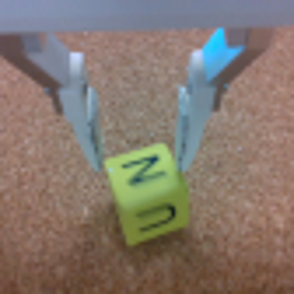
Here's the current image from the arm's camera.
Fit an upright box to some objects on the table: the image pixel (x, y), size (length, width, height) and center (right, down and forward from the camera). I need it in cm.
yellow letter cube: [152, 194]; [3.6, 3.4, 4.1]; [0.0, 2.8, 19.8] cm

